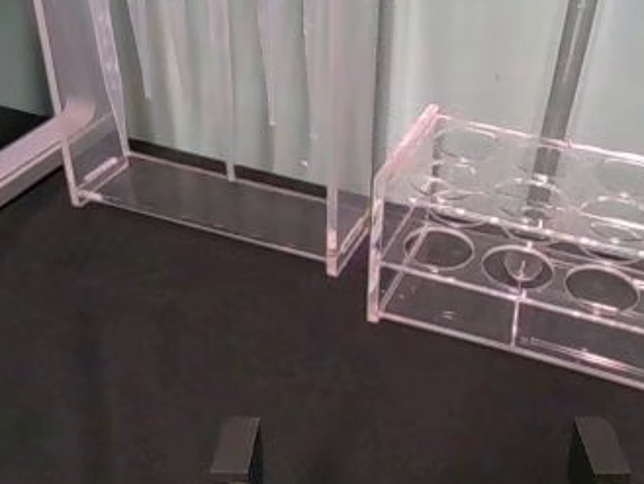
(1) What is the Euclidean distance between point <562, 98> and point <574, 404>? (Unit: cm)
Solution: 14.0 centimetres
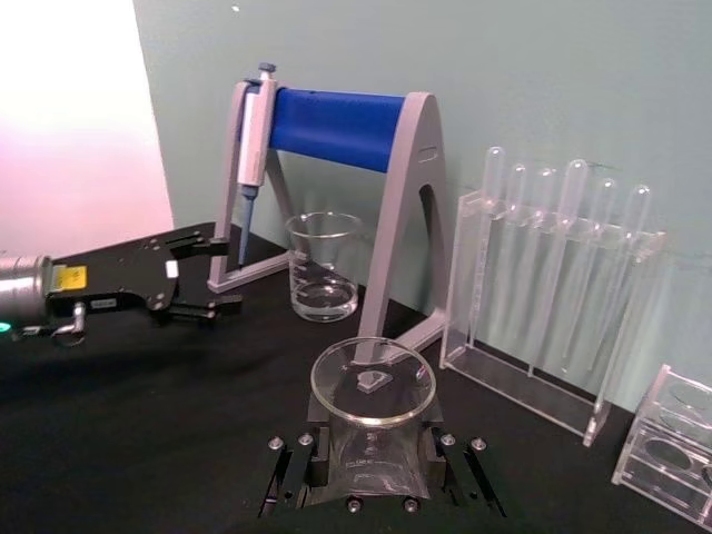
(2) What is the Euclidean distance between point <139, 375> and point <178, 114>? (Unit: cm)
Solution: 62.7 centimetres
